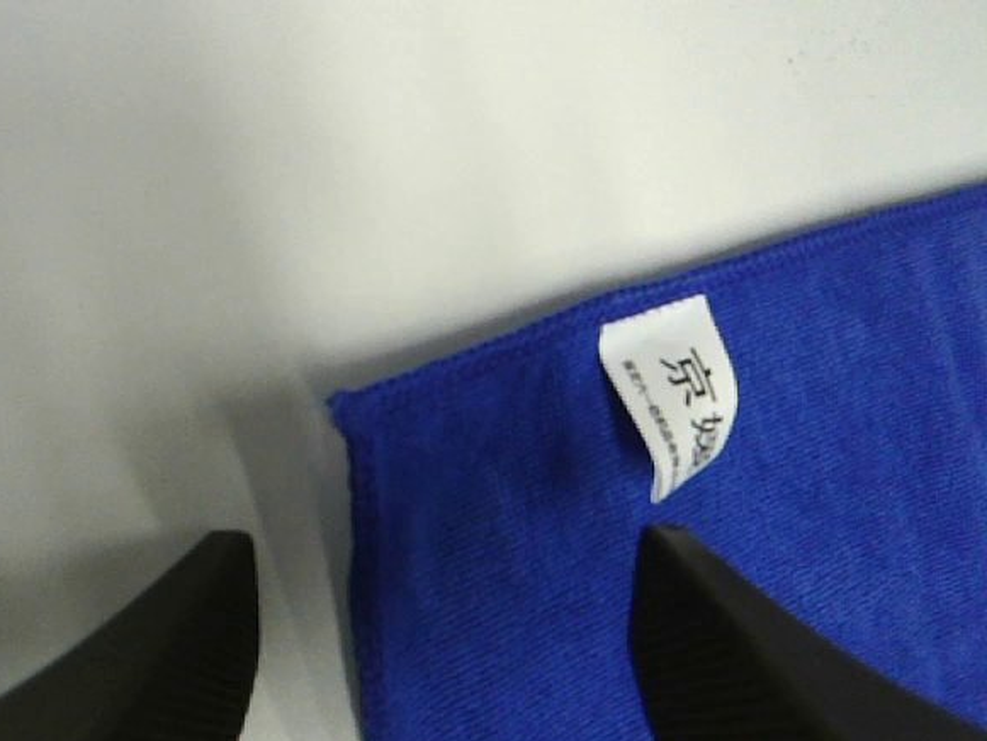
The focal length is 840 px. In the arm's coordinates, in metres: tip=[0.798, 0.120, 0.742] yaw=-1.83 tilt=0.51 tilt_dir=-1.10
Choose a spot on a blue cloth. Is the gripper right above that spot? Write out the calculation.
Blue cloth: pixel (501, 466)
Where the gripper would land: (403, 567)
Gap right in the image: about 0.019 m
Gap up in the image: about 0.015 m
Image right, in the arm's axes = (cos(yaw), sin(yaw)) = (cos(-1.83), sin(-1.83)) = (-0.256, -0.967)
Image up, in the arm's axes = (-sin(yaw), cos(yaw)) = (0.967, -0.256)
Move = gap right * image right + gap up * image up = 0.019 * (-0.256, -0.967) + 0.015 * (0.967, -0.256) = (0.010, -0.022) m
Target = tip + move = (0.798, 0.120) + (0.010, -0.022) = (0.808, 0.098) m
Length of the move = sqrt(0.010^2 + (-0.022)^2) = 0.024 m
Lined up (within 0.02 m)? 0.024 >= 0.02, so no
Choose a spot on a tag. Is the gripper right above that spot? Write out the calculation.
Tag: pixel (668, 366)
Where the gripper would land: (403, 567)
Gap right in the image: about 0.050 m
Gap up in the image: about 0.033 m
Image right, in the arm's axes = (cos(yaw), sin(yaw)) = (cos(-1.83), sin(-1.83)) = (-0.256, -0.967)
Image up, in the arm's axes = (-sin(yaw), cos(yaw)) = (0.967, -0.256)
Move = gap right * image right + gap up * image up = 0.050 * (-0.256, -0.967) + 0.033 * (0.967, -0.256) = (0.019, -0.057) m
Target = tip + move = (0.798, 0.120) + (0.019, -0.057) = (0.817, 0.063) m
Length of the move = sqrt(0.019^2 + (-0.057)^2) = 0.060 m
Lined up (within 0.02 m)? 0.060 >= 0.02, so no
